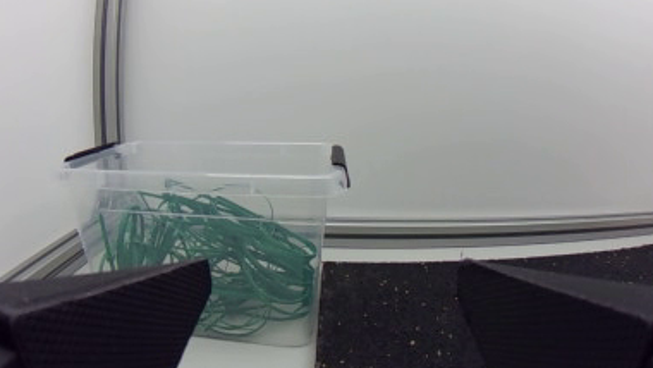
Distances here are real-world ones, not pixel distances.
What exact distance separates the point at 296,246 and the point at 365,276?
0.190 metres

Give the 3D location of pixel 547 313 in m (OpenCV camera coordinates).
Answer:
(0.042, 0.025, 0.063)

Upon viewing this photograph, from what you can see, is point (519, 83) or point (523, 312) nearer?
point (523, 312)

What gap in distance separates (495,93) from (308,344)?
48.9 cm

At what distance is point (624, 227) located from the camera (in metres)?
0.606

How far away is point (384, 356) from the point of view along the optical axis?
327mm

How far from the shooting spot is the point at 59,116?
469 millimetres

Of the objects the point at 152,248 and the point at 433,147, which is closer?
the point at 152,248

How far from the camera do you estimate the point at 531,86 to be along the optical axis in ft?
1.935

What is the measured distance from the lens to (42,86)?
0.420 metres

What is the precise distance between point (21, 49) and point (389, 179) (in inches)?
23.06

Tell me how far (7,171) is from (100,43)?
0.900 feet

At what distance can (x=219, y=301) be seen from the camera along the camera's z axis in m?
0.342

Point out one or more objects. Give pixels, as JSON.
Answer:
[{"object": "transparent bin", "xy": [207, 150]}]

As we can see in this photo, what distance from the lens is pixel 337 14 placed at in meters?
0.569

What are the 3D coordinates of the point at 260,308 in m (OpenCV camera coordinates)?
(-0.061, 0.115, 0.344)

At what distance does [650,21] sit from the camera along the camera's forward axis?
54.3cm

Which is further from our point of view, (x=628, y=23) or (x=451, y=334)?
(x=628, y=23)
